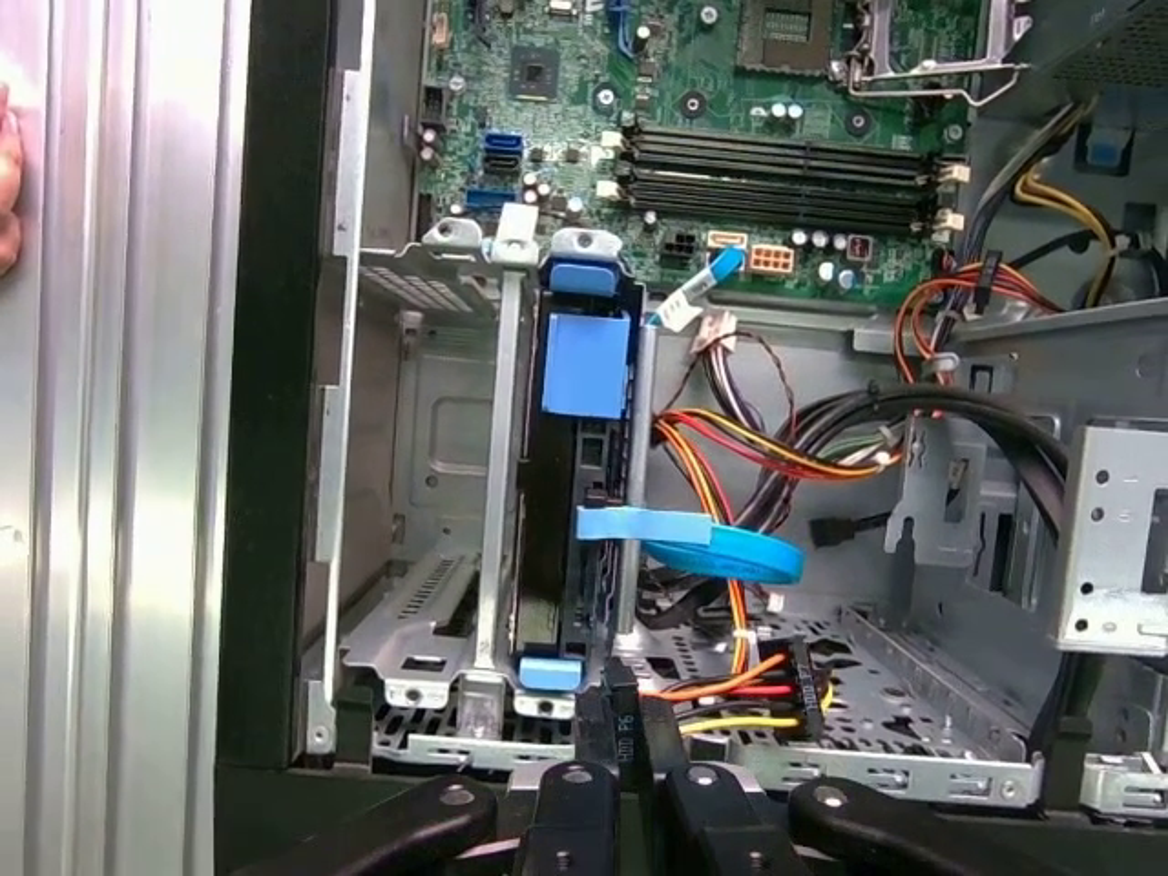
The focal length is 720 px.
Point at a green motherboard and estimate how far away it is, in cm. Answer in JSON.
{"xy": [646, 108], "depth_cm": 31.7}
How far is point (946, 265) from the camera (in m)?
0.316
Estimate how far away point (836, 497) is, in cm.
34.6
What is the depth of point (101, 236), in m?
0.337
